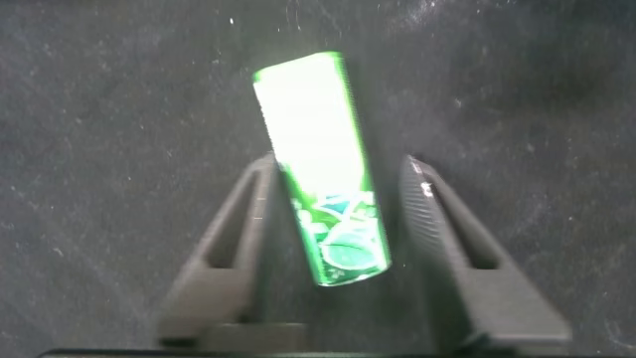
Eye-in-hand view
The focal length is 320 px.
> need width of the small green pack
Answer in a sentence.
The real-world width of the small green pack is close to 2.8 centimetres.
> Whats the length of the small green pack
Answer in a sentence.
A ruler laid along the small green pack would read about 7.7 centimetres.
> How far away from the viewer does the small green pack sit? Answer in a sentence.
The small green pack appears at a camera distance of 10.7 centimetres.
